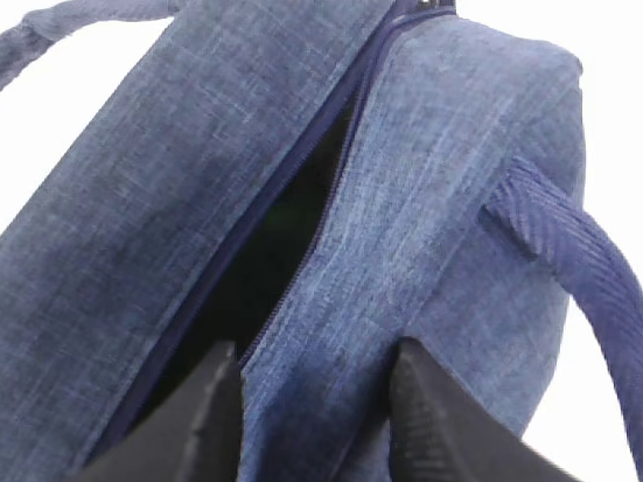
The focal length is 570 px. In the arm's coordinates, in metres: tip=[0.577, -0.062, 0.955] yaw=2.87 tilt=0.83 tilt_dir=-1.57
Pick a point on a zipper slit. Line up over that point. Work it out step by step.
Zipper slit: pixel (382, 46)
Going straight down, the gripper lands at: (310, 379)
Offset right in the picture ≈ 0.022 m
Offset up in the picture ≈ 0.073 m
Picture right, in the arm's axes = (cos(yaw), sin(yaw)) = (cos(2.87), sin(2.87)) = (-0.963, 0.268)
Picture up, in the arm's axes = (-sin(yaw), cos(yaw)) = (-0.268, -0.963)
Move = offset right × picture right + offset up × picture up = 0.022 × (-0.963, 0.268) + 0.073 × (-0.268, -0.963) = (-0.041, -0.064) m
New position = tip + move = (0.577, -0.062) + (-0.041, -0.064) = (0.536, -0.126) m
Length of the move = √((-0.041)² + (-0.064)²) = 0.076 m
Lined up before the move (within 0.02 m)? 0.076 ≥ 0.02, so no
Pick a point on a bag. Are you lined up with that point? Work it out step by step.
Bag: pixel (437, 121)
Going straight down, the gripper lands at: (310, 379)
Offset right in the picture ≈ 0.032 m
Offset up in the picture ≈ 0.050 m
Picture right, in the arm's axes = (cos(yaw), sin(yaw)) = (cos(2.87), sin(2.87)) = (-0.963, 0.268)
Picture up, in the arm's axes = (-sin(yaw), cos(yaw)) = (-0.268, -0.963)
Move = offset right × picture right + offset up × picture up = 0.032 × (-0.963, 0.268) + 0.050 × (-0.268, -0.963) = (-0.044, -0.040) m
New position = tip + move = (0.577, -0.062) + (-0.044, -0.040) = (0.533, -0.102) m
Length of the move = √((-0.044)² + (-0.040)²) = 0.059 m
Lined up (within 0.02 m)? 0.059 ≥ 0.02, so no
